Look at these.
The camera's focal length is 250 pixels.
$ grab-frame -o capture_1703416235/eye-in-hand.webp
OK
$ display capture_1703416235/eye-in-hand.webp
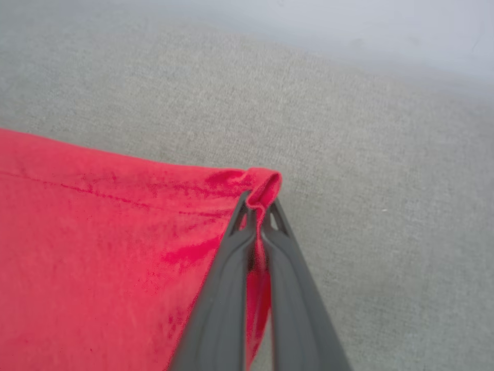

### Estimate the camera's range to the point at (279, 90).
24.3 cm

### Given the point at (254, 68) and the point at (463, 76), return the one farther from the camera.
the point at (463, 76)

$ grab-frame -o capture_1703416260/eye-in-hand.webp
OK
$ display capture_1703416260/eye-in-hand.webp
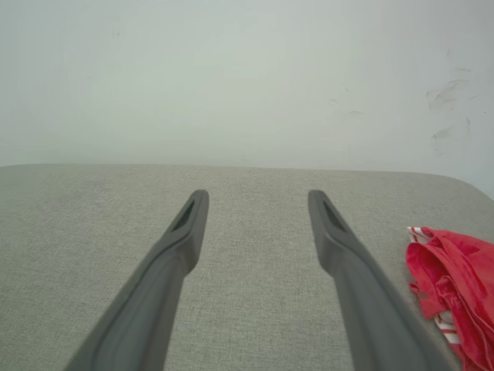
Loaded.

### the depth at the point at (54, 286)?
27.5 cm

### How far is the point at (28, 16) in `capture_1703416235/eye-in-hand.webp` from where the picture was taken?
28.3 cm

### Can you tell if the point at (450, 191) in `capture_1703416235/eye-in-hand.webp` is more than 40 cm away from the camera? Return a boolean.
false

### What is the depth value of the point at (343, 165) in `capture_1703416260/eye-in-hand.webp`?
64.1 cm

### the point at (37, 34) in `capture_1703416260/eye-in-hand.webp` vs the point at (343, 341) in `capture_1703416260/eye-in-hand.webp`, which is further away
the point at (37, 34) in `capture_1703416260/eye-in-hand.webp`

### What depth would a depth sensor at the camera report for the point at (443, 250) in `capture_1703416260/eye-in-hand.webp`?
24.0 cm

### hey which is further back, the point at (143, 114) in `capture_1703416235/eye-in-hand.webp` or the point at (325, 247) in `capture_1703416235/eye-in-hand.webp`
the point at (143, 114) in `capture_1703416235/eye-in-hand.webp`

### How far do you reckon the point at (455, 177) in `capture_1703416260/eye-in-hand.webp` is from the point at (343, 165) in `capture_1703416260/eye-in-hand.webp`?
28.1 cm

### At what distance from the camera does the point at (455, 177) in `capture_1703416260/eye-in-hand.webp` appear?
60.6 cm

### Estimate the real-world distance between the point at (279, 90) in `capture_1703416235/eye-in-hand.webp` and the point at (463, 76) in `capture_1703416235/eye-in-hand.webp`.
32.9 cm

